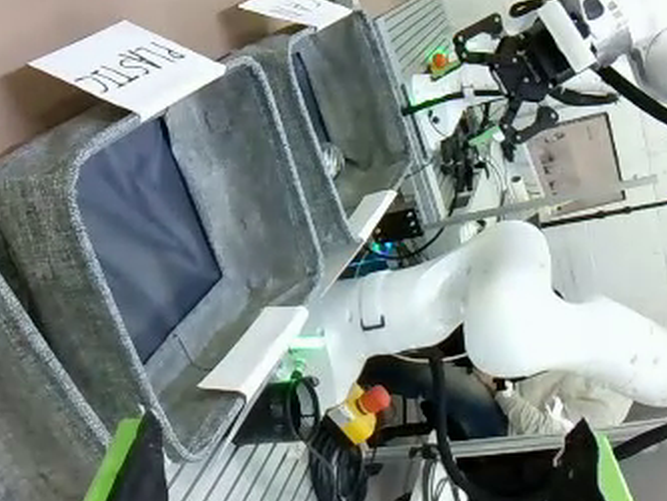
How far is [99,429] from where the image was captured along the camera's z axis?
0.360 m

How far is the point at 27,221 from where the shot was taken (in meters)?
0.412

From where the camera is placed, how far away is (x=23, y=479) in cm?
39.6

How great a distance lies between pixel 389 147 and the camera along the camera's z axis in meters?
0.959

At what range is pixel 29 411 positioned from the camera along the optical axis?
372mm
